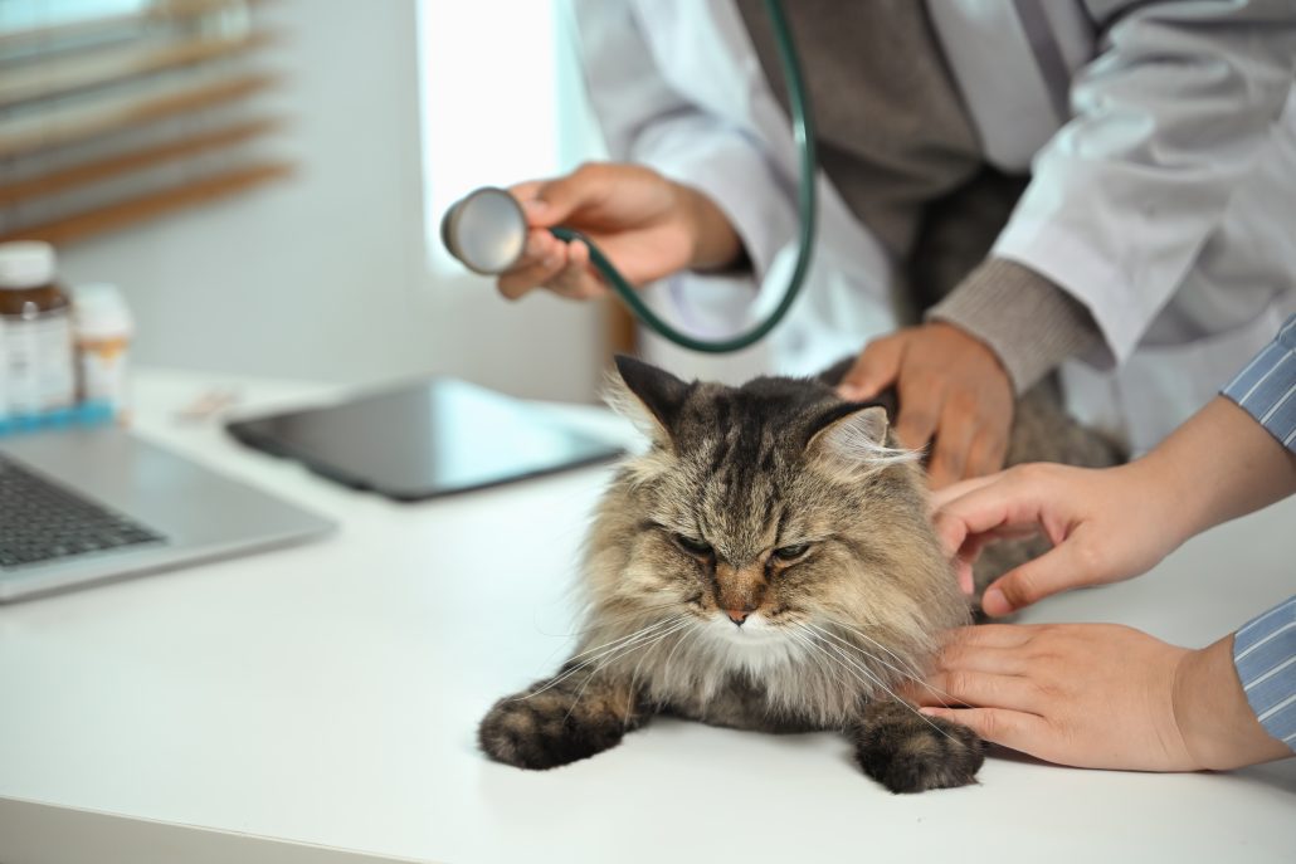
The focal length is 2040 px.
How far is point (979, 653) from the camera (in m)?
0.973
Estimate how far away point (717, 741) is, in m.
0.975
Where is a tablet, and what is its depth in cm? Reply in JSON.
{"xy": [425, 440], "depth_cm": 136.9}
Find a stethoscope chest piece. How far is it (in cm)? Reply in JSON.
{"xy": [485, 230], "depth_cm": 109.9}
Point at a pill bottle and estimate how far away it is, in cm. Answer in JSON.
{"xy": [102, 346], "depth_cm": 137.8}
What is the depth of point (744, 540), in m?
0.969
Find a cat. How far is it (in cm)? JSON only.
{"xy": [764, 580], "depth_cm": 96.6}
